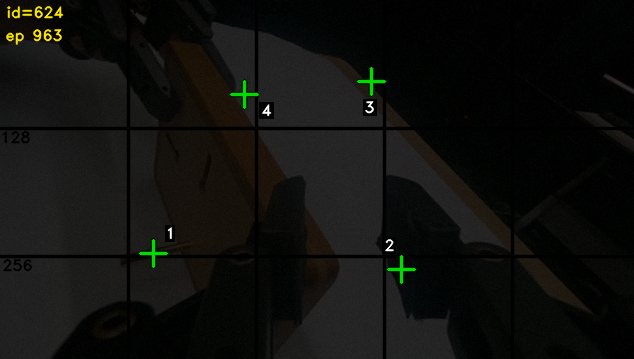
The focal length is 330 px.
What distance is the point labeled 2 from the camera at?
3.3 inches
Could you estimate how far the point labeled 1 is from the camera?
8.0 inches
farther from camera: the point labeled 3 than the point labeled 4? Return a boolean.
true
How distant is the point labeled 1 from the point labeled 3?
63.2 inches
